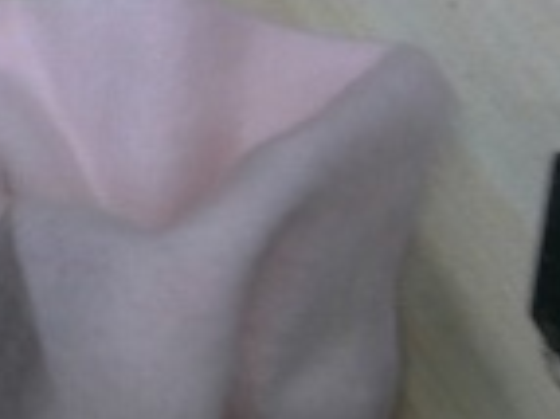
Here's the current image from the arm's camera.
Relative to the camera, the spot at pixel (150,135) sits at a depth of 4.9 in.
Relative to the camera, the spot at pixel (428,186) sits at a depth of 5.1 in.
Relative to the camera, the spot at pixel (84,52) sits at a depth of 5.0 in.
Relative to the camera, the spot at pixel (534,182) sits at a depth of 5.1 in.
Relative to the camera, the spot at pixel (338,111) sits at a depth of 4.7 in.
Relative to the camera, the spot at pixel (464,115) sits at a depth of 5.2 in.
